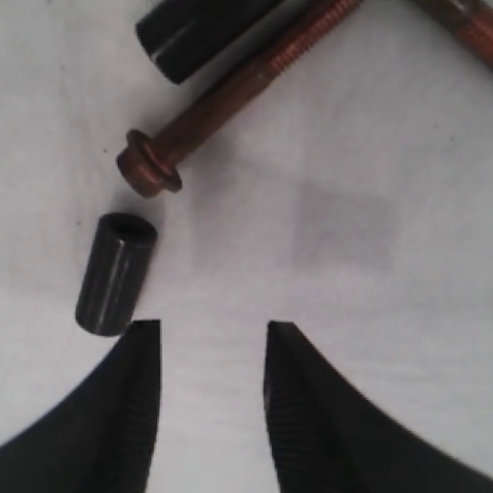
**What gripper opening do I need for the black sleeve, in centimetres?**
1.8

**If you measured the black sleeve with a tape, what would you get along its longest side, in centimetres?**
3.9

**The black sleeve is how far from the camera, in centimetres?**
15.1

**Camera distance of the copper bolt, in centimetres?**
13.1

